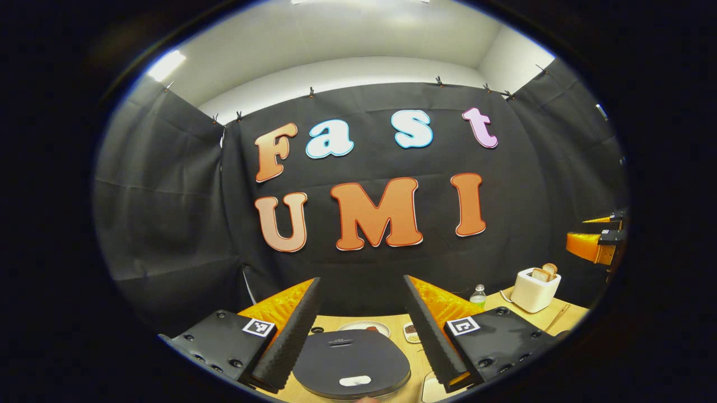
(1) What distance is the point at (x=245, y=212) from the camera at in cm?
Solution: 89.2 centimeters
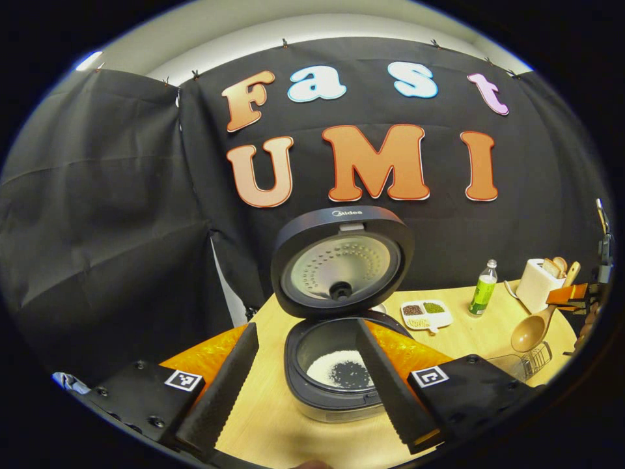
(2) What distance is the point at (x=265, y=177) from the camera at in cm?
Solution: 83.0 centimeters
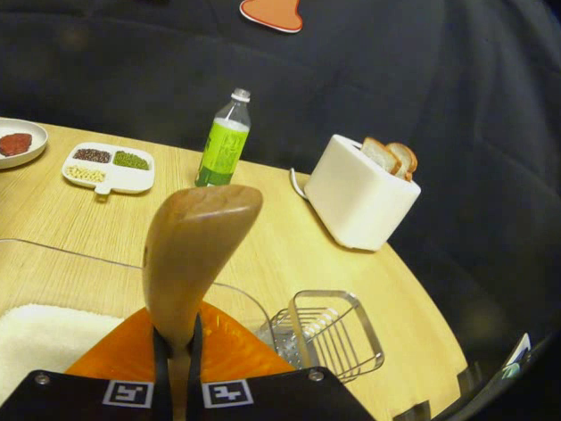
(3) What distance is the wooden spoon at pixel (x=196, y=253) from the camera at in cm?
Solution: 7.1 centimeters
